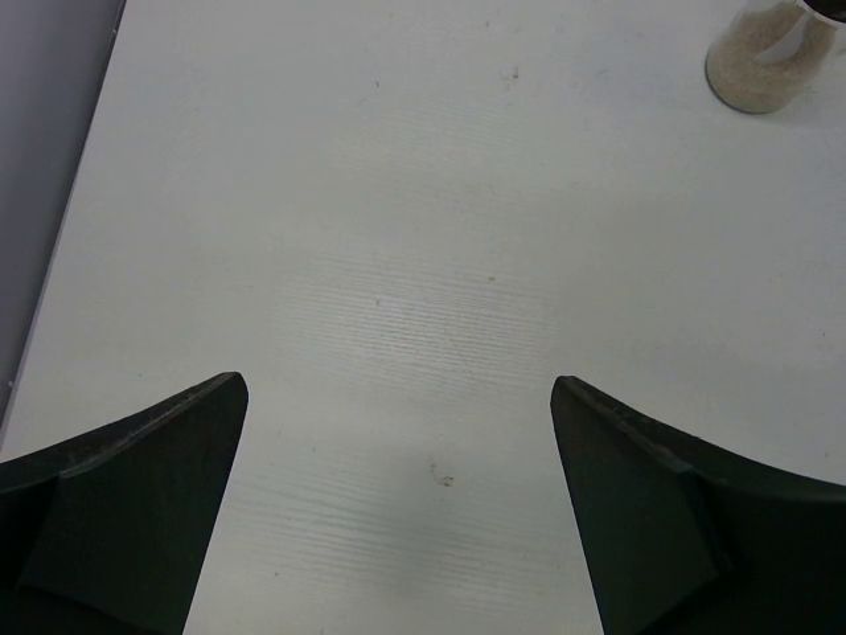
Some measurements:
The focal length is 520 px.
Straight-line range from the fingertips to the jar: 12.3 in.
